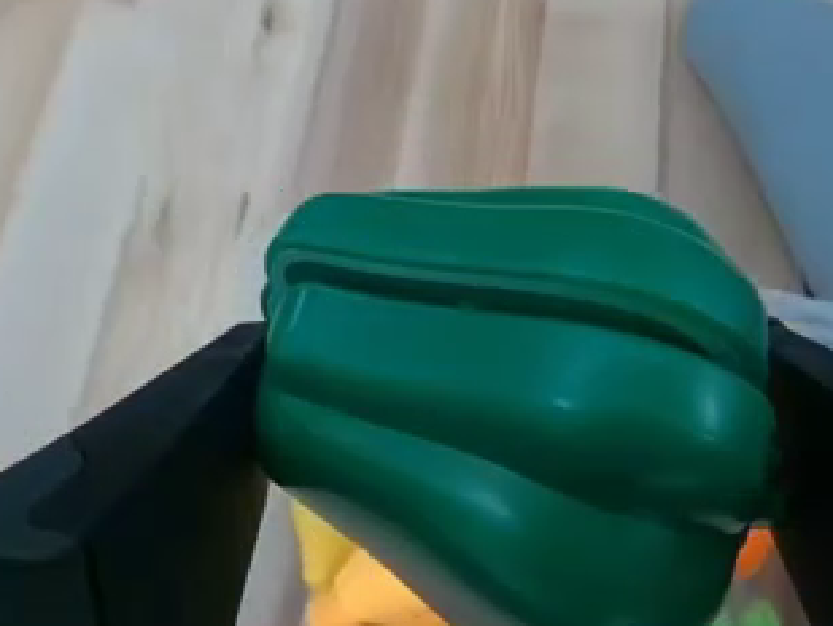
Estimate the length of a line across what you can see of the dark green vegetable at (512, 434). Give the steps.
Physical size: about 5.0 cm
Opposite edges: (260, 434), (775, 434)
Apparent size = 775 - 260 = 515 px
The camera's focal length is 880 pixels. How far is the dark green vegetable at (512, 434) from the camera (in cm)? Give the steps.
Distance from the camera = focal length * physical size / apparent size = 880 * 5.0 / 515 = 8.5 cm
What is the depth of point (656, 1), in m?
0.324
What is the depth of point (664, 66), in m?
0.313
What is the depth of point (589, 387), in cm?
7.7
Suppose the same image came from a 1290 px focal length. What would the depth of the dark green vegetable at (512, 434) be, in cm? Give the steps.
Distance from the camera = focal length * physical size / apparent size = 1290 * 5.0 / 515 = 12.5 cm
